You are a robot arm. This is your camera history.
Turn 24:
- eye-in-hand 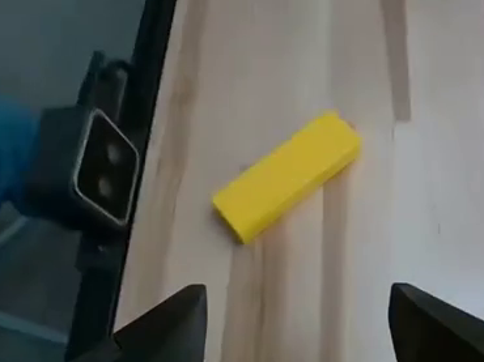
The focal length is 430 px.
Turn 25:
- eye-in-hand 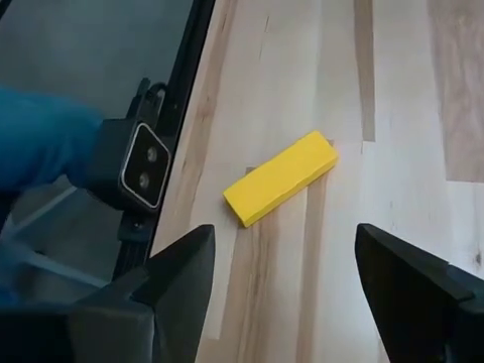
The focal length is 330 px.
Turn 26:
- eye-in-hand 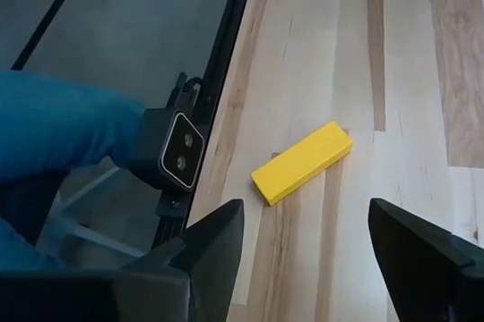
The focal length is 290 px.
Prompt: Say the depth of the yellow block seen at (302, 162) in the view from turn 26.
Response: About 20.8 cm.

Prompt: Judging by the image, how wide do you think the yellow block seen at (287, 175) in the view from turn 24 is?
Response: About 2.8 cm.

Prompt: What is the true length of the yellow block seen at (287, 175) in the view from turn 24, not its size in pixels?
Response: About 7.7 cm.

